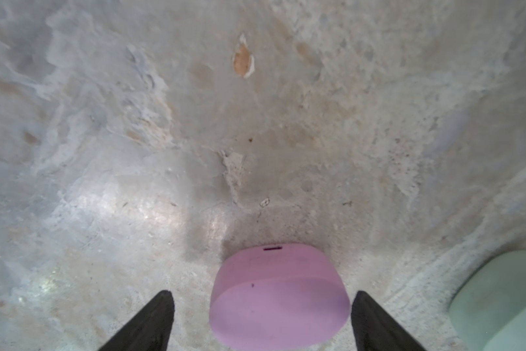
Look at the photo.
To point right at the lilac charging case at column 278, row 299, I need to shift 9 mm right and 8 mm up.
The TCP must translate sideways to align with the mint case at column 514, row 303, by 119 mm right.
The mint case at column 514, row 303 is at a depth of 100 mm.
